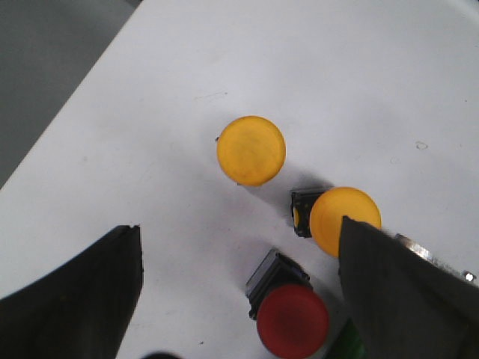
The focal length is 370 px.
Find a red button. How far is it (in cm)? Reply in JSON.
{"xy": [293, 319], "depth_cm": 19.6}
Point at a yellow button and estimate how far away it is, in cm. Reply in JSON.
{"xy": [251, 146], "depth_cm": 20.1}
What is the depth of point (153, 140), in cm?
27.1
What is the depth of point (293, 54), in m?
0.28
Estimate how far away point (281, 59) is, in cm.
27.6
